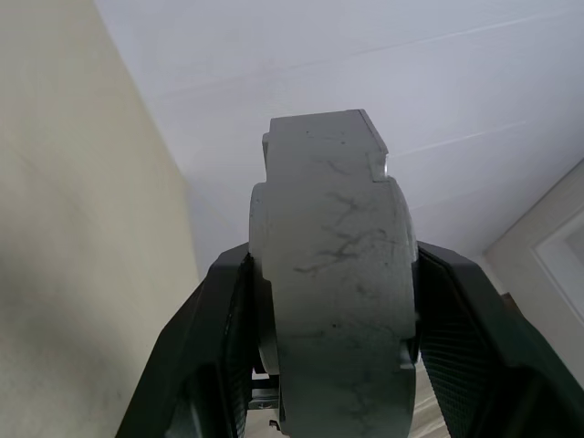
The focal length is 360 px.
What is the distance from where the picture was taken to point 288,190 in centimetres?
8.5

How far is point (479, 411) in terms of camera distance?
0.062 m

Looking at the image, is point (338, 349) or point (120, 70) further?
point (120, 70)

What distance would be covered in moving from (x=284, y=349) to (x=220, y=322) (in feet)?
0.058

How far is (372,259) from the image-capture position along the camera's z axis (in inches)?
2.91

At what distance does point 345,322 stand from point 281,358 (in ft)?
0.049

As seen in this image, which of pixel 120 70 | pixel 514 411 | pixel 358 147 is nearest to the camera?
pixel 514 411

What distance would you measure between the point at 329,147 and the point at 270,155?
0.016m

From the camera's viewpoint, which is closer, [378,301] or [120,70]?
[378,301]

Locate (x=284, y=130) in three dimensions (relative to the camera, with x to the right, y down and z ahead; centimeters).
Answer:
(-0.2, -2.6, 10.4)

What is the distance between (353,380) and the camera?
0.074 metres

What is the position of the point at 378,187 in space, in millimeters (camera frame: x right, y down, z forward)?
(20, -8, 84)

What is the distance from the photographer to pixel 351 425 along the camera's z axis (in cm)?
7.8

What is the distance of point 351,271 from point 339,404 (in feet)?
0.095

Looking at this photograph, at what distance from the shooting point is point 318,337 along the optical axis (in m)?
0.073

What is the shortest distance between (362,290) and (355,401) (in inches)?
0.95

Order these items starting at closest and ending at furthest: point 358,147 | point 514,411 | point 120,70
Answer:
point 514,411
point 358,147
point 120,70

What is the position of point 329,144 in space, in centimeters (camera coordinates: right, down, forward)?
(1.0, -2.0, 9.7)

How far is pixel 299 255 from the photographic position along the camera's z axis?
75 mm

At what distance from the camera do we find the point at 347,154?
0.306 ft

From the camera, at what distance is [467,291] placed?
6.6 centimetres
